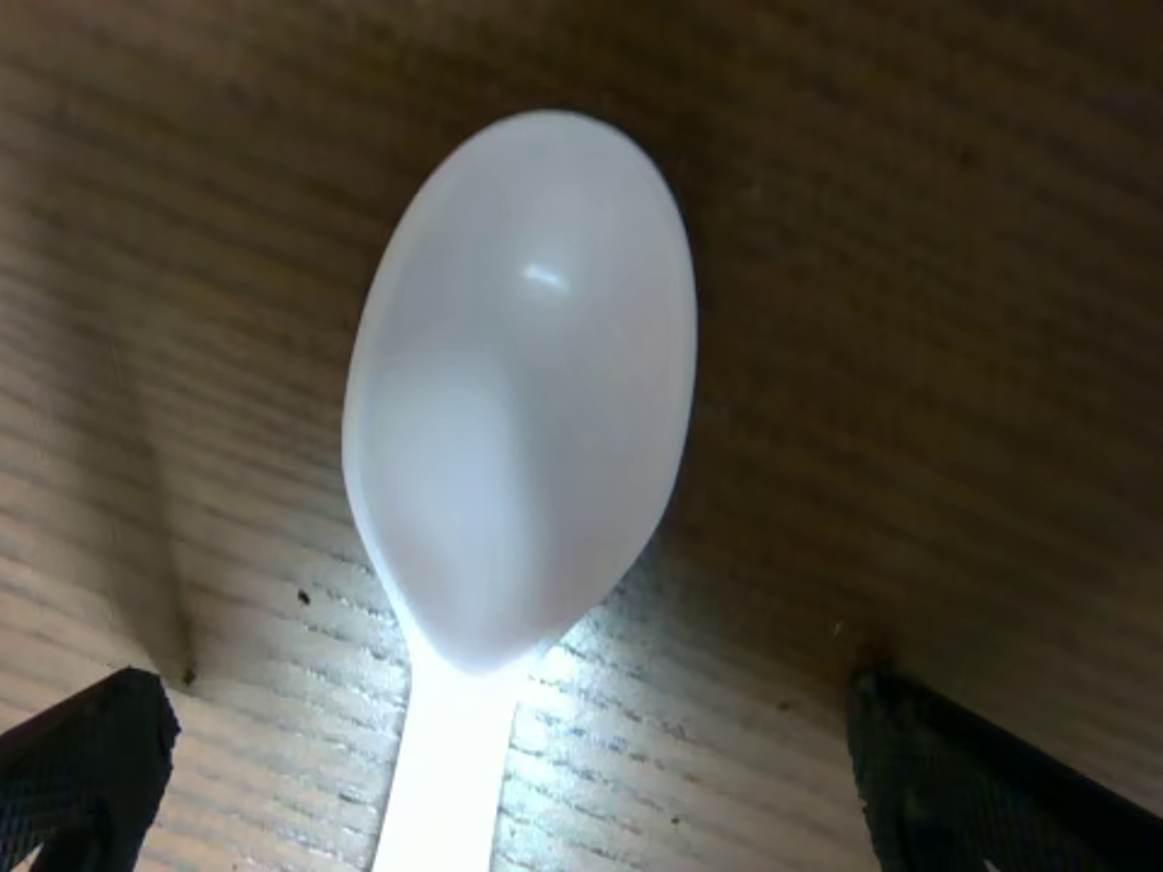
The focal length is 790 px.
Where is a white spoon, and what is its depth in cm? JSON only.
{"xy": [522, 379], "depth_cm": 7.3}
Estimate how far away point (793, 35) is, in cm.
6.9
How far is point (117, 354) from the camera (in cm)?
8.5
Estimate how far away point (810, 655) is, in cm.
9.3
